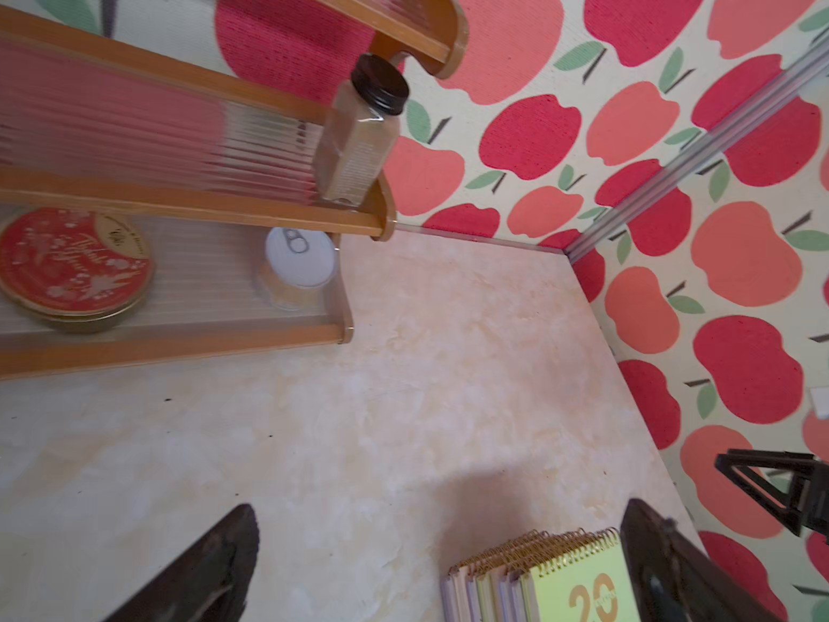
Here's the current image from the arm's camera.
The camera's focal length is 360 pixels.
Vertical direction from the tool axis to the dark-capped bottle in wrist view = up
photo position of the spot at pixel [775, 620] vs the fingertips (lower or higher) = lower
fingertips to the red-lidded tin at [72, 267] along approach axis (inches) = 8.3
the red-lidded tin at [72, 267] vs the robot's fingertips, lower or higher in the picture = higher
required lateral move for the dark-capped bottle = left
